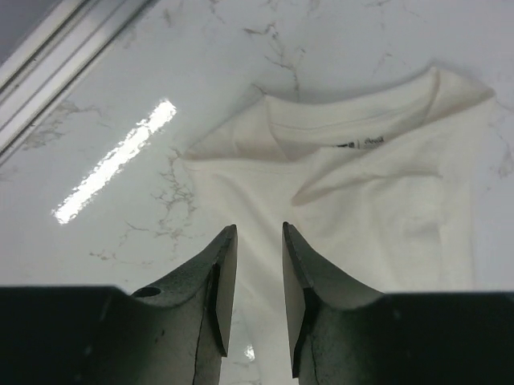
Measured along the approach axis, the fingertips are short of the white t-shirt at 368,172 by 4.4 inches.
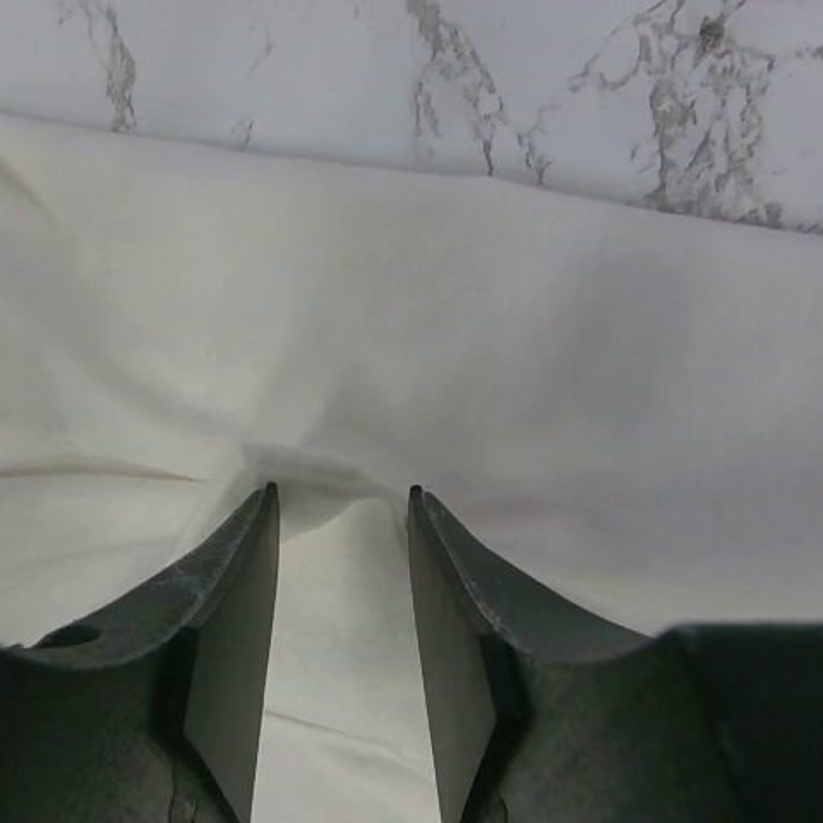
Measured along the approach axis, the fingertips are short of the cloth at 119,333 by 2.4 inches.
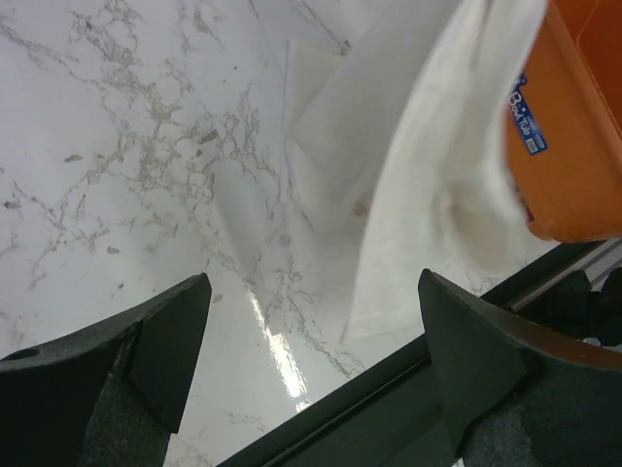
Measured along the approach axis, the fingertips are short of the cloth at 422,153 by 4.7 inches.
